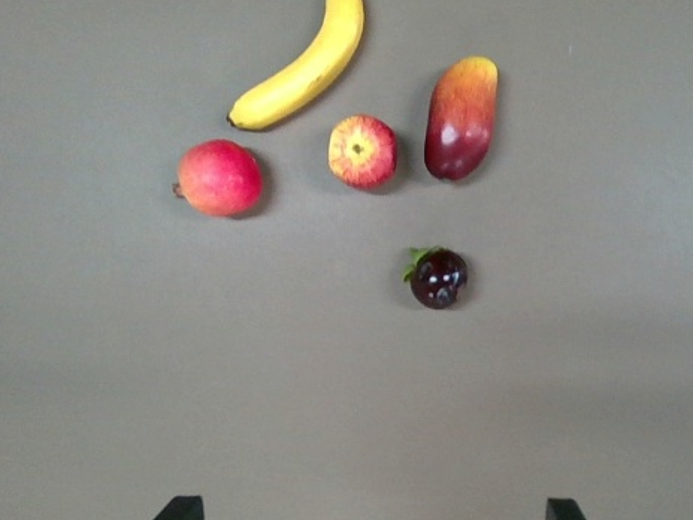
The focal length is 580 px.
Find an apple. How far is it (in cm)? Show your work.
Location: (362, 154)
Opposite edges: (362, 114), (362, 189)
Apparent span = 189 - 114 = 75 px
Physical span ≈ 6.9 cm
Distance = focal length × physical span / apparent span = 580 × 6.9 / 75 = 53.4 cm
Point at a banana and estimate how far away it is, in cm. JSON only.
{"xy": [314, 70], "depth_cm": 56.2}
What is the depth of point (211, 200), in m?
0.557
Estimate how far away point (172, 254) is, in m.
0.628
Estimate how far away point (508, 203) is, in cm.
60.4
